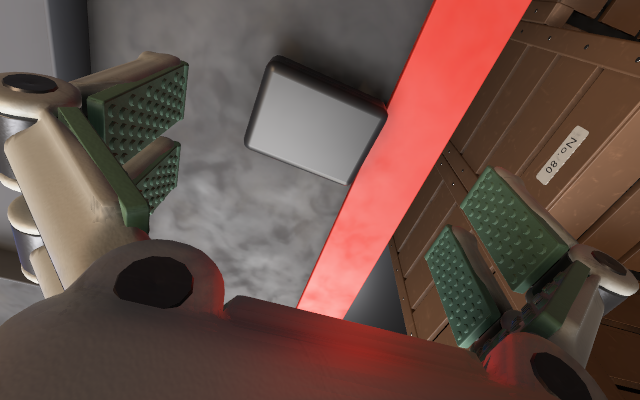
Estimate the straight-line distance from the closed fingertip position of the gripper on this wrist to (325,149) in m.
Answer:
0.084

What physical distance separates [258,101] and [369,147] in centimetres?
7.5

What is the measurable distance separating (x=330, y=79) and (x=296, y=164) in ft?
0.190

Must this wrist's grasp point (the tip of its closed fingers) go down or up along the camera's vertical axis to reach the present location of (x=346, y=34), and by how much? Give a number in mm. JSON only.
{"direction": "up", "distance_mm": 91}

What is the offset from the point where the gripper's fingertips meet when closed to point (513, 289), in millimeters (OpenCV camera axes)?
(55, 36, -33)

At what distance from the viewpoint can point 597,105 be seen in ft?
1.149

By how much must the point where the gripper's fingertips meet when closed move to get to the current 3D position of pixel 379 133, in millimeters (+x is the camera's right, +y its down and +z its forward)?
(35, -32, 77)

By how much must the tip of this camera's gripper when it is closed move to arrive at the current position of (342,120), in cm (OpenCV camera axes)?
(1.1, -3.9, 7.0)

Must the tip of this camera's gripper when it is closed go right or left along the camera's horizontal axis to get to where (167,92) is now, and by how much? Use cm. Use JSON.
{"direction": "left", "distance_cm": 4.9}

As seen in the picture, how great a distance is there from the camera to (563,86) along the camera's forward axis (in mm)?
403

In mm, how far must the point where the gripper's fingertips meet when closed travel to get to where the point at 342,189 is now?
131

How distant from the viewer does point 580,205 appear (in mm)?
370

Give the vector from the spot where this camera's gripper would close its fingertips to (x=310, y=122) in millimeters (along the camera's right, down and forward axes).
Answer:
(-8, -38, 71)

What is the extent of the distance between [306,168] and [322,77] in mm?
58

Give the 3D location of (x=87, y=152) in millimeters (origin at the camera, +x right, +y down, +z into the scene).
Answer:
(-39, -8, 55)

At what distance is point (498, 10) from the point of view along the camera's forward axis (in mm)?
182

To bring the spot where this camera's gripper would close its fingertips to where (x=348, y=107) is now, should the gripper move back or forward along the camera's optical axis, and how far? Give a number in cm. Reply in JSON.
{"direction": "forward", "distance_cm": 6.6}

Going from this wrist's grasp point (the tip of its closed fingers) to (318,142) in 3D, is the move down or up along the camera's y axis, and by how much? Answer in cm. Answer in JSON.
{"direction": "up", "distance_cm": 2.7}

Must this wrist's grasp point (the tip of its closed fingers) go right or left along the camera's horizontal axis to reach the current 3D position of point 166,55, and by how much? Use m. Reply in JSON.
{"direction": "left", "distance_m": 0.050}

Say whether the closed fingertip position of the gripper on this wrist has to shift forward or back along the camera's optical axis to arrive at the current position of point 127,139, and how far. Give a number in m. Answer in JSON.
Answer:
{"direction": "back", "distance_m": 0.045}
